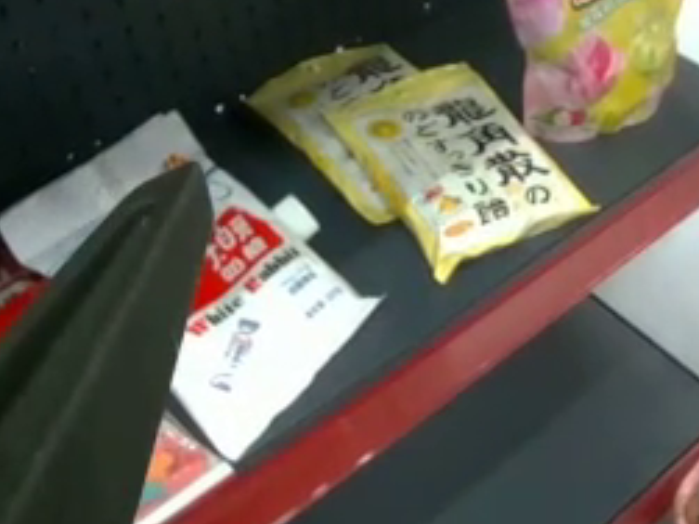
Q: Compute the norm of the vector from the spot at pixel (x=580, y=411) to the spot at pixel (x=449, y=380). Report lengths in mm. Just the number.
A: 394
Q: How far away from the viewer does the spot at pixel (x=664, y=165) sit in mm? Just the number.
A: 661
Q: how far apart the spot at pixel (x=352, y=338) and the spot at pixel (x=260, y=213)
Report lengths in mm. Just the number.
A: 104
